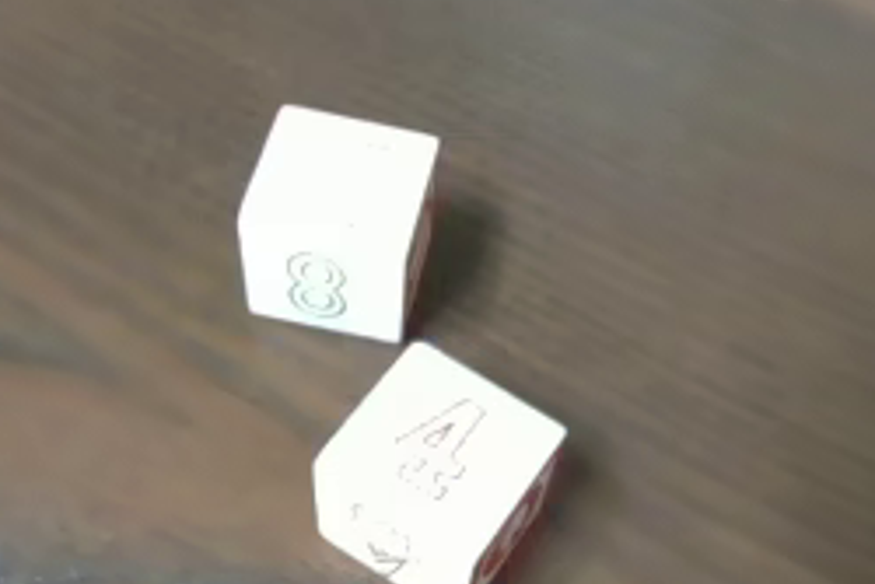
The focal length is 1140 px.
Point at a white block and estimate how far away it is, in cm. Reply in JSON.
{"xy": [435, 463], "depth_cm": 17.5}
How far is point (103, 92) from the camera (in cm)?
24.4
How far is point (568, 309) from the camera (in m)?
0.232
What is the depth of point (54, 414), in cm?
20.5
